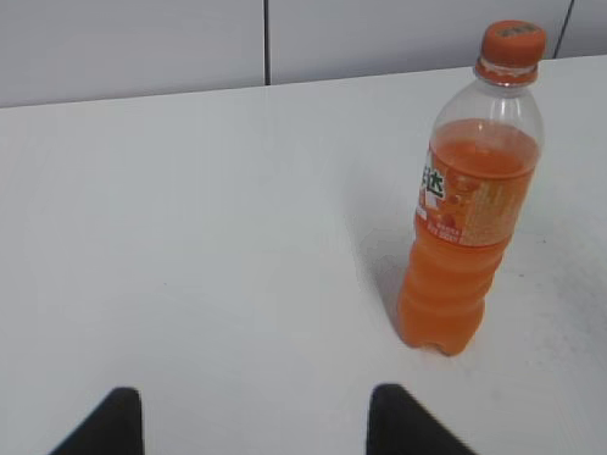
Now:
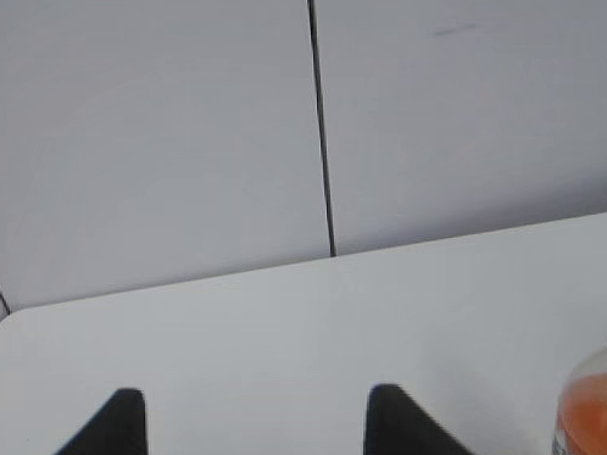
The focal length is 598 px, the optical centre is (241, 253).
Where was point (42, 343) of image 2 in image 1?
out of view
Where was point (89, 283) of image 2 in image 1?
[28, 94]
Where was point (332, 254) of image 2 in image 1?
[266, 83]
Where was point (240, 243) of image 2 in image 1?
[179, 65]
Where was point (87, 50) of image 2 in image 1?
out of view
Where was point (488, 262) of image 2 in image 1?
[405, 95]
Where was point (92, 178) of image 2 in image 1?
out of view
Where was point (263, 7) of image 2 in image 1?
out of view
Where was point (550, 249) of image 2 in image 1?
[461, 87]
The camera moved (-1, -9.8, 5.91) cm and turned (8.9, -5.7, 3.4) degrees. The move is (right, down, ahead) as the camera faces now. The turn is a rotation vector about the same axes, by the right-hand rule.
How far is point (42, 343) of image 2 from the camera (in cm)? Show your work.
Same point in image 1: out of view, so can't triangulate
Estimated depth ≈ 65.0 cm
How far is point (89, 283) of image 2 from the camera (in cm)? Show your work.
Same point in image 1: (28, 94)
Lens distortion: small
Corrected for the turn = (28, 94) rotated by (-8.9, 5.7, -3.4) degrees = (92, 204)
Shift in y = 204 - 283 = -79 px
Pixels from centre = 204 - 253 = -49 px
Depth = (focal length × move down - pixels from centre × move ahead) / shift = (598 × (-9.8) - (-49) × 5.91) / (-79) = (-5860.4 - (-289.59)) / (-79) = -5570.81 / (-79) = 70.5 cm
